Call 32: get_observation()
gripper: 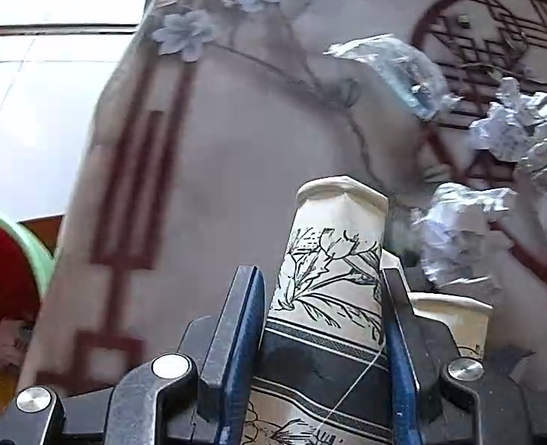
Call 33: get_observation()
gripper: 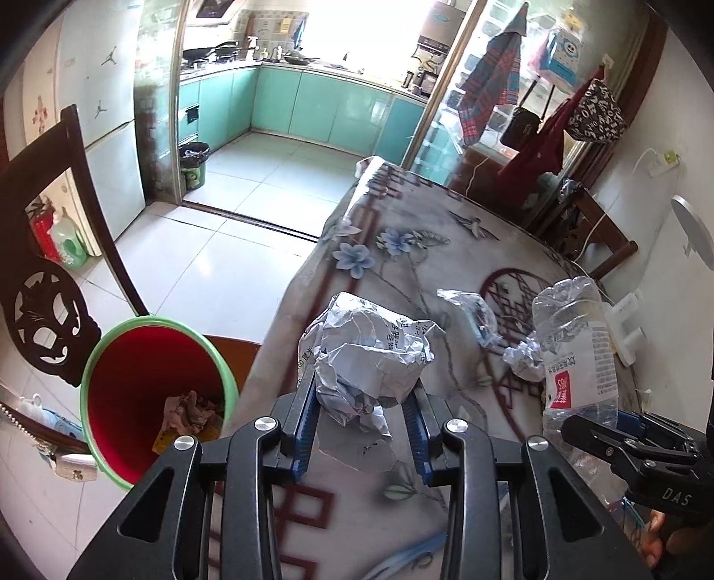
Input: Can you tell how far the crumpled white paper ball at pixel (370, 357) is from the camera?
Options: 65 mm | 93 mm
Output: 93 mm
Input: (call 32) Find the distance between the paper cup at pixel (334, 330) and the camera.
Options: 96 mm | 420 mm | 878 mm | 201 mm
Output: 96 mm
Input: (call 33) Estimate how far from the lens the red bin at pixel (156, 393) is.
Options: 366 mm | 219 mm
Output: 366 mm
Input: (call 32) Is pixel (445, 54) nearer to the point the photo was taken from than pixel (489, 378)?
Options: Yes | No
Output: No
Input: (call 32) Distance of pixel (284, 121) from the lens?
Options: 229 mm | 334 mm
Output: 334 mm
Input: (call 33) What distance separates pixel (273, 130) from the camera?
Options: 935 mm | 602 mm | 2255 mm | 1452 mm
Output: 2255 mm
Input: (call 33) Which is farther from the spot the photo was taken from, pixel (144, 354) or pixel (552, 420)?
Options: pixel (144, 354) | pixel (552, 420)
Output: pixel (144, 354)
